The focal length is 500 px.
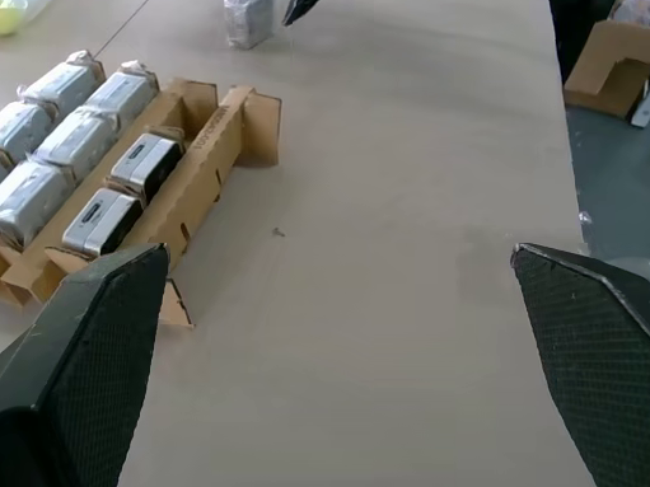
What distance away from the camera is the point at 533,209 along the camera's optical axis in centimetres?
31.3

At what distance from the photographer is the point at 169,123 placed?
315 millimetres

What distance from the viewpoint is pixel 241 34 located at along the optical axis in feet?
1.340

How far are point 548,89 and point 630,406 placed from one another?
36.9 centimetres

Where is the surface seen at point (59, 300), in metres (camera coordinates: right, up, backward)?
(-0.039, -0.009, -0.071)

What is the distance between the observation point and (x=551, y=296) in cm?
9.1

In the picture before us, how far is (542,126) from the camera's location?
1.186 ft

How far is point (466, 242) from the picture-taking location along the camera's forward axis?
0.297m

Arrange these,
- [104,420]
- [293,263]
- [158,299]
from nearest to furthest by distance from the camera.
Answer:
[104,420] < [158,299] < [293,263]

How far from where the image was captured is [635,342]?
0.229ft

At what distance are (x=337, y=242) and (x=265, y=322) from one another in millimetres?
67

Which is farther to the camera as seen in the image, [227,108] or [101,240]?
[227,108]

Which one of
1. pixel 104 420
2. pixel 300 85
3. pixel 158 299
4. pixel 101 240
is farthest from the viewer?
pixel 300 85

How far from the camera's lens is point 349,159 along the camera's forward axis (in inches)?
13.41

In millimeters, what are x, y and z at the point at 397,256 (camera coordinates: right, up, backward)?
(41, -7, -289)

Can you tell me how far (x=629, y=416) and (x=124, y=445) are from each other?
0.074m

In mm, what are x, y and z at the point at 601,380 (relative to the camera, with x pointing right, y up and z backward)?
(41, -21, -77)

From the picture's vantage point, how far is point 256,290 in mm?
273

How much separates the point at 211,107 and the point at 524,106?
0.752ft

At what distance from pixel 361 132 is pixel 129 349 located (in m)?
0.300

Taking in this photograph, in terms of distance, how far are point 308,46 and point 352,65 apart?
0.047m

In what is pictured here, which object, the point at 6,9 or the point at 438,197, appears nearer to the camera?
the point at 438,197

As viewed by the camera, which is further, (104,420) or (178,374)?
(178,374)
